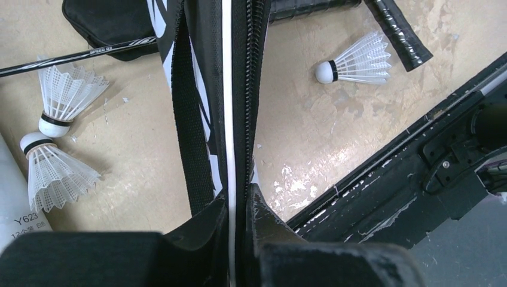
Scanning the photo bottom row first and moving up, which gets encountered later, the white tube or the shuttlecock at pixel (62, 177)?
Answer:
the shuttlecock
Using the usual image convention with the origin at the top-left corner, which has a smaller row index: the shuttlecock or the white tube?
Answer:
the shuttlecock
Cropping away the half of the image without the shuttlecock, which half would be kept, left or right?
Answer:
left
